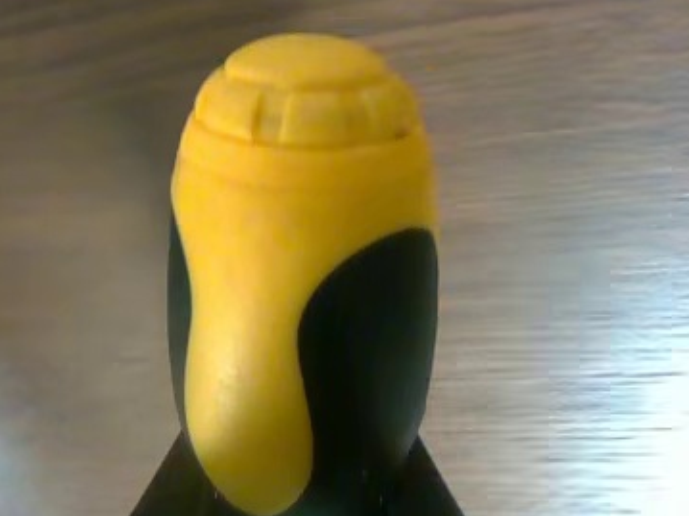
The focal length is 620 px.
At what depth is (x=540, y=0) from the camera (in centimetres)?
10.8

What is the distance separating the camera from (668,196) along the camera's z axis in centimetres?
11.8

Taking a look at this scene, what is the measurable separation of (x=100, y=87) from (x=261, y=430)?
0.09 metres

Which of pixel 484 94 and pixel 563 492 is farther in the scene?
pixel 563 492

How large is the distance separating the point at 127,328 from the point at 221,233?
0.324 ft

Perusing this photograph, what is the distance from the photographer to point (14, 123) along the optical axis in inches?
5.19

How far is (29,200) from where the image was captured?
0.14 meters

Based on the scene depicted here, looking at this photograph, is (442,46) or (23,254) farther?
(23,254)

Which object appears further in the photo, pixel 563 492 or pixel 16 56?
pixel 563 492

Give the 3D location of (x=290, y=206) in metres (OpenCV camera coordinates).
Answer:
(-0.005, -0.005, 0.060)

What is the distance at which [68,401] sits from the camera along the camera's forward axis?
16.2 cm

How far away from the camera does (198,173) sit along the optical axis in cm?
6.2

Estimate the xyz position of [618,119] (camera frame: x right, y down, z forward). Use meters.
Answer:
(0.049, -0.025, 0.114)

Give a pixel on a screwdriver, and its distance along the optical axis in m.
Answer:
(300, 309), 0.062 m

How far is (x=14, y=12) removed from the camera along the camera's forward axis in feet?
0.40

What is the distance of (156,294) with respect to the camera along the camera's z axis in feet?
0.47
